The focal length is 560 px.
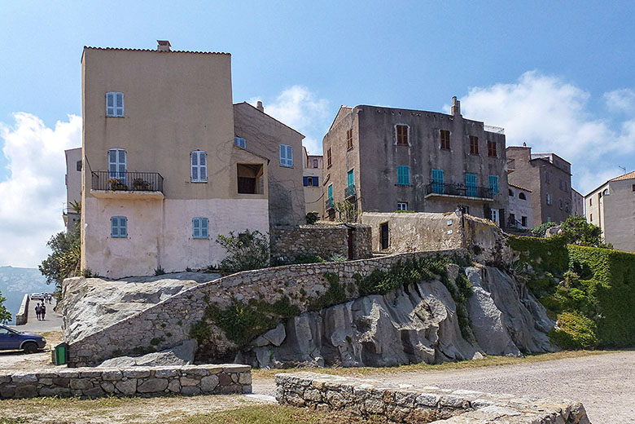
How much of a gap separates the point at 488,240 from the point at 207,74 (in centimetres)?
1737

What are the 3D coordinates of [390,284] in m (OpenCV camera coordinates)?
(3.13, 3.13, 24.14)

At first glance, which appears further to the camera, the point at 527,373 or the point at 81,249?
the point at 81,249

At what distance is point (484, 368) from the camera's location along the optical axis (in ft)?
70.0

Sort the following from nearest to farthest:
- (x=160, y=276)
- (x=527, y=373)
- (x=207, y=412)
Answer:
(x=207, y=412), (x=527, y=373), (x=160, y=276)

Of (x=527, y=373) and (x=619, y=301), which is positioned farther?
(x=619, y=301)

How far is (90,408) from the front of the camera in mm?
10586

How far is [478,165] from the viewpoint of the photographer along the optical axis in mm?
46344

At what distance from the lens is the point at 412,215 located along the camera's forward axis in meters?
33.1

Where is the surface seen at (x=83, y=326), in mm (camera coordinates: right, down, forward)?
(-9249, 4520, 22188)

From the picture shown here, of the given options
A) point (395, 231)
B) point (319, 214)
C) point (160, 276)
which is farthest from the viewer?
point (319, 214)

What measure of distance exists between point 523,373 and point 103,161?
21437 mm

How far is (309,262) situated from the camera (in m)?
29.4

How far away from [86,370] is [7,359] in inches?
520

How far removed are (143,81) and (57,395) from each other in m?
20.9

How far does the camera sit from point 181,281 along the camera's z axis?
83.9ft

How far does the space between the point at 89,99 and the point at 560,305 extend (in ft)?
87.4

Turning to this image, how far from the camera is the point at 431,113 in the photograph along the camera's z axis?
147ft

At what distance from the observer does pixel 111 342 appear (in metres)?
19.3

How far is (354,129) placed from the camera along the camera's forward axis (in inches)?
1689

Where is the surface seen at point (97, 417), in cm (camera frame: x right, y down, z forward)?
(-389, 362, 993)

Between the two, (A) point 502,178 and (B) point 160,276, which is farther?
(A) point 502,178

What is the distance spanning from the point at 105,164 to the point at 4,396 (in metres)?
18.4
